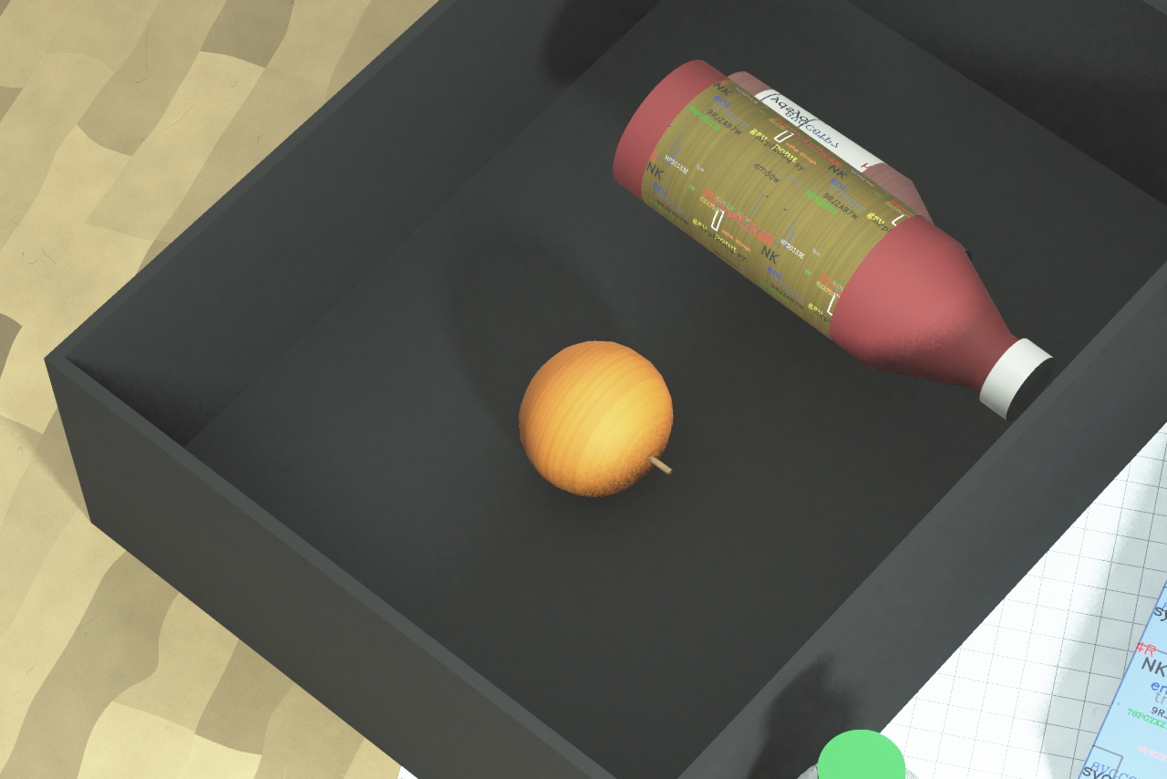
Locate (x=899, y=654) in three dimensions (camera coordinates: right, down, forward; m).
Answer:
(0.118, 0.099, 1.440)

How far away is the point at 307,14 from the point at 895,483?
1.138 ft

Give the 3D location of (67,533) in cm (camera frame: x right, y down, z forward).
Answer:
(-20.6, 5.7, 154.0)

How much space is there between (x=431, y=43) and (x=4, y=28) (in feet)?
0.804

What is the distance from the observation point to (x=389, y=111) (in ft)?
5.031

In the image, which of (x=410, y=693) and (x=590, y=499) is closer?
(x=410, y=693)

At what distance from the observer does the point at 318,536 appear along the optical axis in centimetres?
153.1

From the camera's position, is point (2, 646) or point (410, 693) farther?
point (2, 646)

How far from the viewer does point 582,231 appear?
63.21 inches

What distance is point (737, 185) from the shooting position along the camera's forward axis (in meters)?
1.501

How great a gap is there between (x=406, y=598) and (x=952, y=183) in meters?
0.296

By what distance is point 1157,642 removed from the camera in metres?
1.448

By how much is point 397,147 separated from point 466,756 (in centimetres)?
27.2

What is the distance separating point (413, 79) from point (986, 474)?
0.296 meters

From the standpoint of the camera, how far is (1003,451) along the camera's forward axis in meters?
1.402

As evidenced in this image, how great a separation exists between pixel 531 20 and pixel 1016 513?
0.300 metres

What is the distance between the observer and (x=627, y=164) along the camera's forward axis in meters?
1.527

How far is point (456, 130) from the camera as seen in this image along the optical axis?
158.8 centimetres

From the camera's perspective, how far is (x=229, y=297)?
4.973 ft

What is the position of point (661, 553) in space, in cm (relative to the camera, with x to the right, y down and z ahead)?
(3.1, 6.4, 152.0)
